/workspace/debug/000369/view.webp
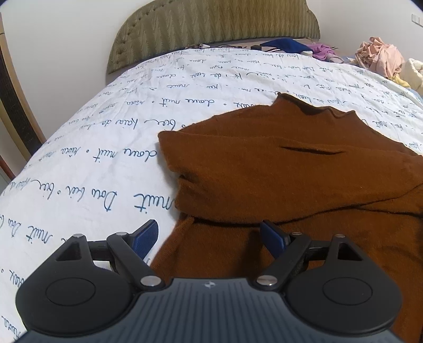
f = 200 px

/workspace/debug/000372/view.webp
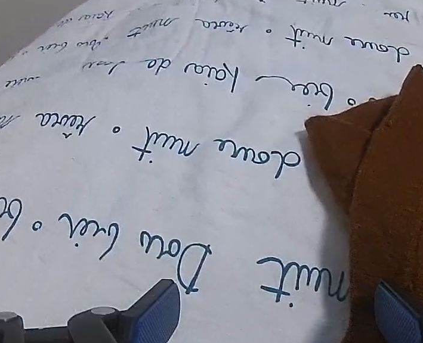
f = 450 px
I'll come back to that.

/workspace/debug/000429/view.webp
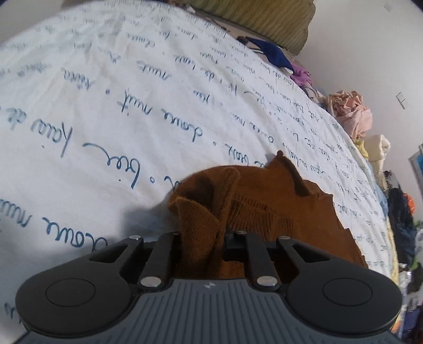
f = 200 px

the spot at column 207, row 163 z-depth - 19.2 cm
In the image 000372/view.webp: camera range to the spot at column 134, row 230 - 20.5 cm
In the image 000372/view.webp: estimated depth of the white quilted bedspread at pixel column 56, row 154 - 24.0 cm
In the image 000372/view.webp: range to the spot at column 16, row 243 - 20.4 cm
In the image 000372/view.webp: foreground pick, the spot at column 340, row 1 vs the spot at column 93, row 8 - the spot at column 340, row 1
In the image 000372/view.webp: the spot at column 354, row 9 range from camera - 34.4 cm
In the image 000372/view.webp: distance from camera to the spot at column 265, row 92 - 27.1 cm
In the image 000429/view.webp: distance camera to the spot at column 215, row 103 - 24.3 cm
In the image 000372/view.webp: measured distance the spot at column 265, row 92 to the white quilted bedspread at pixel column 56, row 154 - 13.0 cm
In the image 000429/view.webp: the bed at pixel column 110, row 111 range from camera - 15.0 cm
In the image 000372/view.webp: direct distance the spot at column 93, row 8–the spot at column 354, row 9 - 26.4 cm
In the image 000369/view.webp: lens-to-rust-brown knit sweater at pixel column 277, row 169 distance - 19.5 cm
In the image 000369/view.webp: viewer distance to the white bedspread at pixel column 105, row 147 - 24.4 cm
